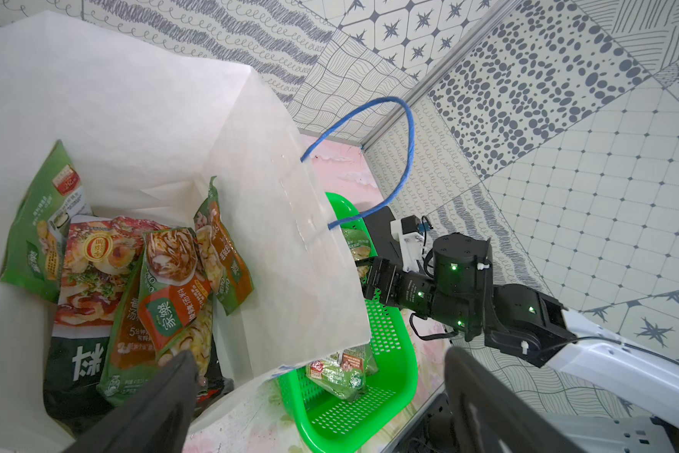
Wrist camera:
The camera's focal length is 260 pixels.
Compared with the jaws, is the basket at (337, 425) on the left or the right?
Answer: Right
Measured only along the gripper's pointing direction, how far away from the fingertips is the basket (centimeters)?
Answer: 13.6 cm
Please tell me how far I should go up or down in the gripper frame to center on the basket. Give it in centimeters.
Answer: Down 31.8 cm
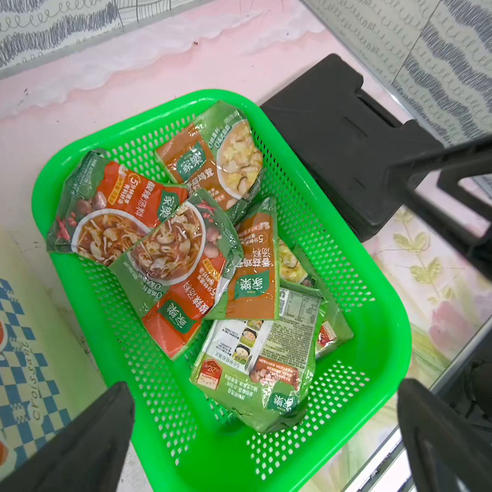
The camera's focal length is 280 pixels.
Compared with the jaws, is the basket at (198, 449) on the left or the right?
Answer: Left
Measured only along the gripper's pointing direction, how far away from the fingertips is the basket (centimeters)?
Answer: 8.9 cm
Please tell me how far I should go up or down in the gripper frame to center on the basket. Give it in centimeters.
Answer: Down 20.0 cm
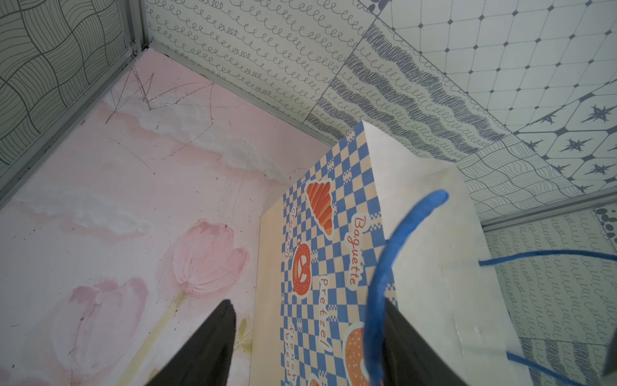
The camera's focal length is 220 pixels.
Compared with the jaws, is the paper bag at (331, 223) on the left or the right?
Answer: Right
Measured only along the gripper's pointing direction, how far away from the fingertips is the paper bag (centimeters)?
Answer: 11.6 cm
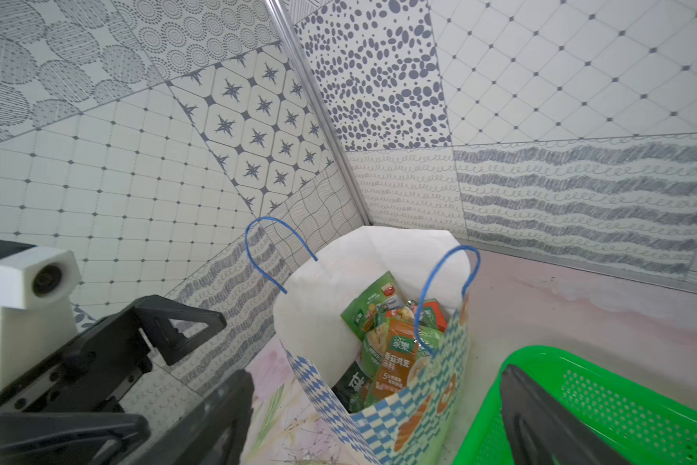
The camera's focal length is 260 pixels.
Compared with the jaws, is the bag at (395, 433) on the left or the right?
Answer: Right
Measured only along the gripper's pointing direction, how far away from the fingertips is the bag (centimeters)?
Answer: 9.3 cm
